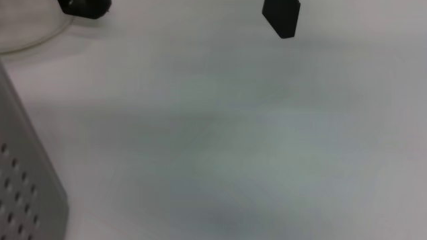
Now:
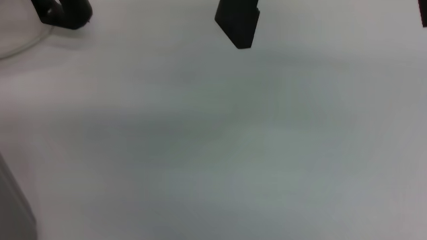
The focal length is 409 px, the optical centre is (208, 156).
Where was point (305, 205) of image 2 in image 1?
[317, 178]
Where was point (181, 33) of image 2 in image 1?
[196, 21]
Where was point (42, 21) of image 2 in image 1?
[64, 12]
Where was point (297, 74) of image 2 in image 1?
[308, 56]
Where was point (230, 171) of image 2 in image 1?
[245, 149]
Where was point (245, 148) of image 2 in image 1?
[259, 127]
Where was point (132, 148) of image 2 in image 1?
[152, 129]
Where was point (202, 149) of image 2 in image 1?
[218, 129]
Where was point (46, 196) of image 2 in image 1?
[75, 173]
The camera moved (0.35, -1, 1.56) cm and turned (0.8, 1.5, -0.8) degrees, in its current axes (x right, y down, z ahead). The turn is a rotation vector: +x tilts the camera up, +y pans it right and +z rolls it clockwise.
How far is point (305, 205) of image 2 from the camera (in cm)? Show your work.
In image 1: (317, 178)
Lens distortion: small
With the camera's turn undone = (317, 178) rotated by (-0.8, -1.5, 0.8) degrees = (305, 185)
Shift in y = 185 - 205 = -20 px
Pixels from centre = 185 - 156 = 29 px
Depth = (focal length × move down - pixels from centre × move ahead) / shift = (409 × (-1) - 29 × 1.56) / (-20) = (-409 - 45.24) / (-20) = -454.24 / (-20) = 22.7 cm
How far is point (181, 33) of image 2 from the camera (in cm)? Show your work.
In image 1: (196, 21)
Lens distortion: small
With the camera's turn undone = (196, 21) rotated by (-0.8, -1.5, 0.8) degrees = (187, 27)
Shift in x = 187 - 181 = 6 px, too small to triangulate
Depth by eye ≈ 33.4 cm
